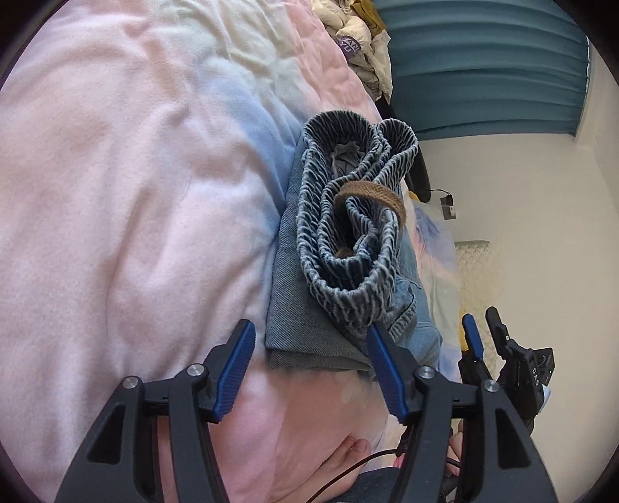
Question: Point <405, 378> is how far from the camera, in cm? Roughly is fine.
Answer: 7

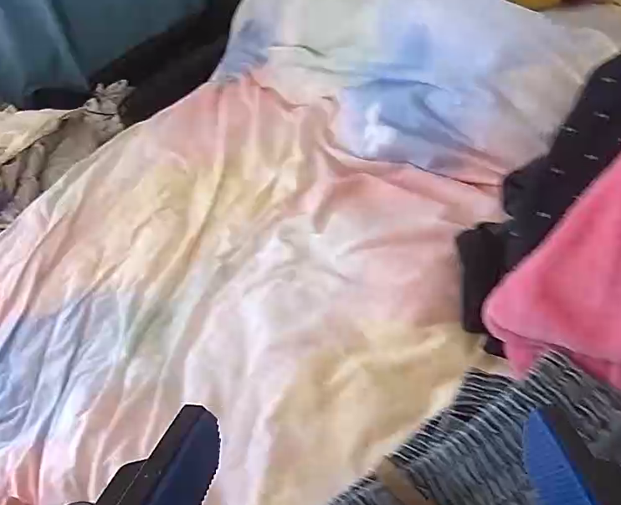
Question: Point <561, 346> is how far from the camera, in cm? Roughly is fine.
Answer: 30

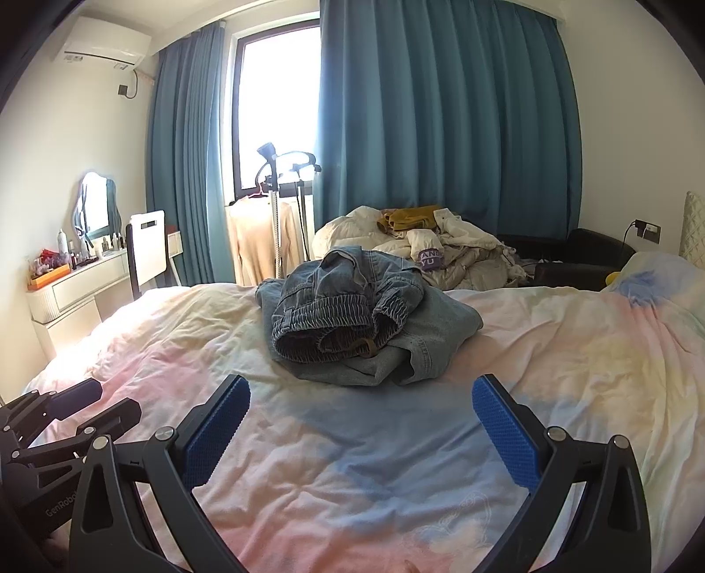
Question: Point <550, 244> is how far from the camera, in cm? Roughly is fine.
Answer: 139

